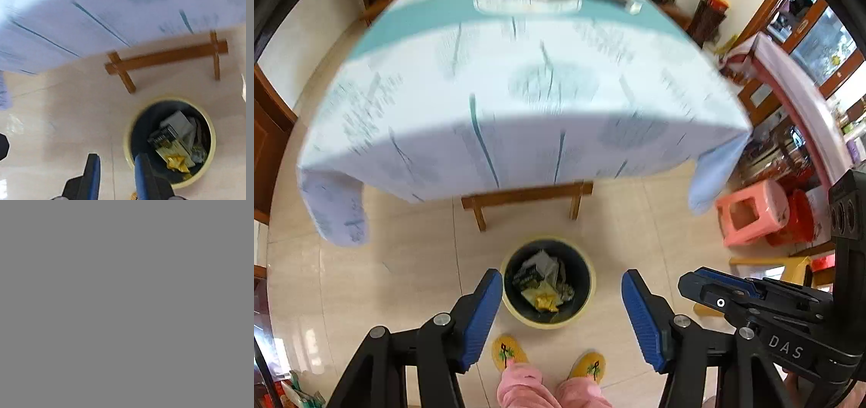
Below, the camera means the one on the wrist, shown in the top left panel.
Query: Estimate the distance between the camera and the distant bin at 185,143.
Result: 66.2 centimetres
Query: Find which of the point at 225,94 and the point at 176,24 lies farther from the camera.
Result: the point at 225,94
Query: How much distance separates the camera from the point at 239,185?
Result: 63.9 centimetres
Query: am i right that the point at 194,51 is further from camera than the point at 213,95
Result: no
